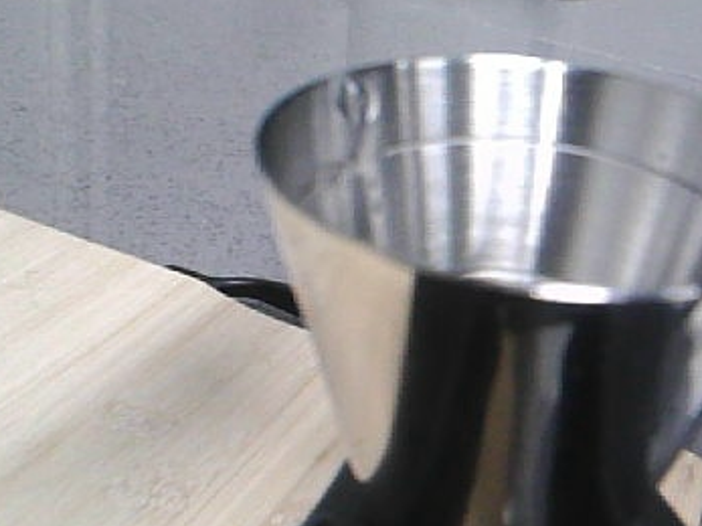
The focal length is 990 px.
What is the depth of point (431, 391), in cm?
6.8
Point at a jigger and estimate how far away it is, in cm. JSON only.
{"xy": [539, 253], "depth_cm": 10.2}
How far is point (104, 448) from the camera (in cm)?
26.2
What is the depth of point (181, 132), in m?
0.487
